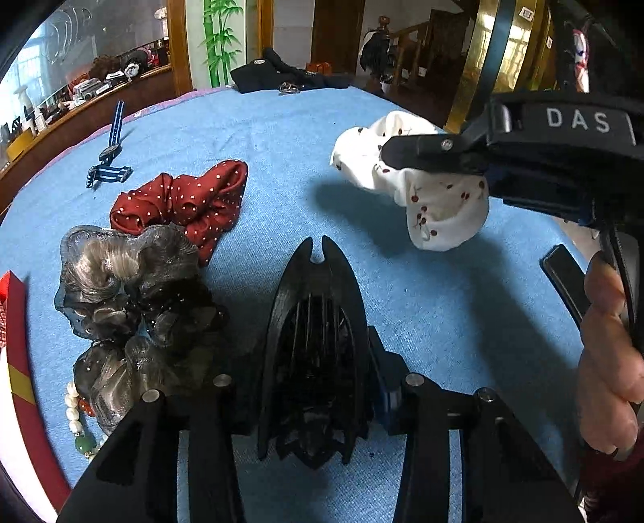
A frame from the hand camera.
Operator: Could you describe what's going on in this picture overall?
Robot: A hand-held gripper is working over a cloth-covered table scattered with hair accessories such as scrunchies and a clip. Another gripper, held by a person's hand on the right, has a patterned scrunchie at its tip. Behind the table there are wooden furniture and a cluttered shelf or dresser.
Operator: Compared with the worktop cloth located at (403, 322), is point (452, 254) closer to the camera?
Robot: No
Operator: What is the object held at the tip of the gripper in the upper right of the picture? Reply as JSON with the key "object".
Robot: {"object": "scrunchie"}
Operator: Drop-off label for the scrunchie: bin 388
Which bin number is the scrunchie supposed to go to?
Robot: Bin 388
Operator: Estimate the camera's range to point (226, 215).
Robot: 15.0 cm
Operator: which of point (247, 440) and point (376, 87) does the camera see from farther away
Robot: Point (376, 87)
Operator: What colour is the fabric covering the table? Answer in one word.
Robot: Blue
